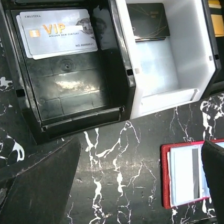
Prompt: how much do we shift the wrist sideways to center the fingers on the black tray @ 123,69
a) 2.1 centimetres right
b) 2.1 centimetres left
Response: b) 2.1 centimetres left

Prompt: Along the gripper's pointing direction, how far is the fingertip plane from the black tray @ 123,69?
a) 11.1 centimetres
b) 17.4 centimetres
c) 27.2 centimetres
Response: a) 11.1 centimetres

